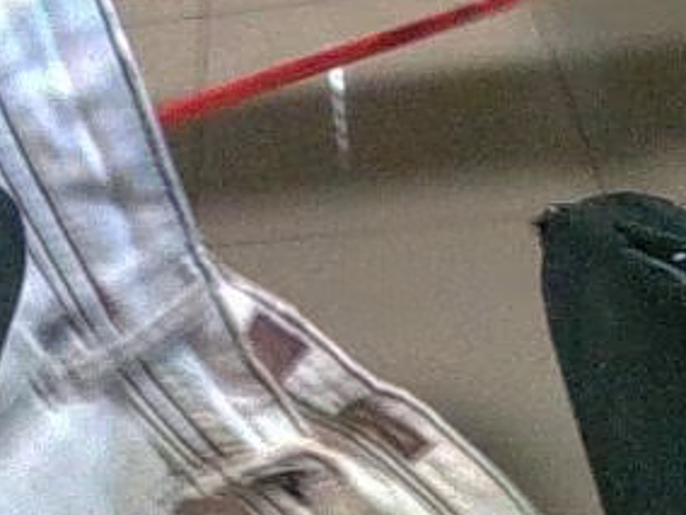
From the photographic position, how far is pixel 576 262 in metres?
0.098

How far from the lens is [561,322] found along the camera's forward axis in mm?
106

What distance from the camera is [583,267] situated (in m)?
0.096

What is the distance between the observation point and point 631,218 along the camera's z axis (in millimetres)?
89

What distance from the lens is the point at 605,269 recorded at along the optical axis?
0.304ft
